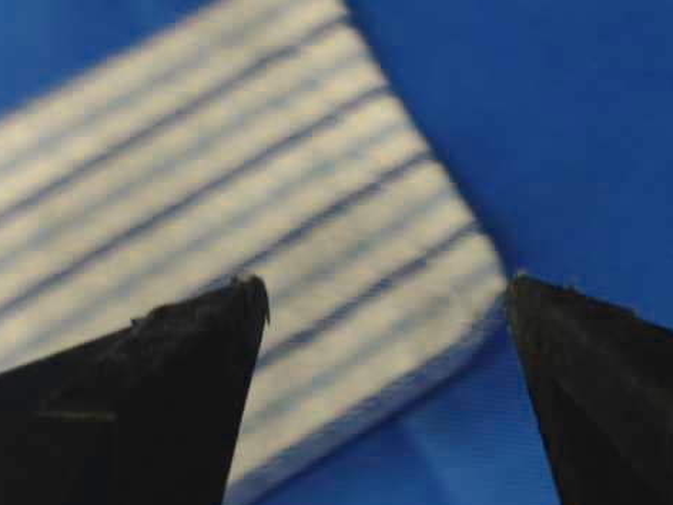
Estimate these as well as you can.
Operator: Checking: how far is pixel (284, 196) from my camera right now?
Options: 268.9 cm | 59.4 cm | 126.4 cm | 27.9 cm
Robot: 27.9 cm
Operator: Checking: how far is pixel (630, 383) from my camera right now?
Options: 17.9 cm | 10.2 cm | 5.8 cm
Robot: 10.2 cm
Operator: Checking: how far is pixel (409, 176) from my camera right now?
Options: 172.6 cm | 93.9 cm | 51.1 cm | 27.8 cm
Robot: 27.8 cm
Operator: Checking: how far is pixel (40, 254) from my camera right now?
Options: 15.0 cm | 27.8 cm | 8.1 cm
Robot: 27.8 cm
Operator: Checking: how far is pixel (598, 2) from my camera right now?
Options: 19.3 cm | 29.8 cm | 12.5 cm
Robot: 29.8 cm
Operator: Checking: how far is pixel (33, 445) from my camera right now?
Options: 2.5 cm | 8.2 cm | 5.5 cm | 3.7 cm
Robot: 8.2 cm
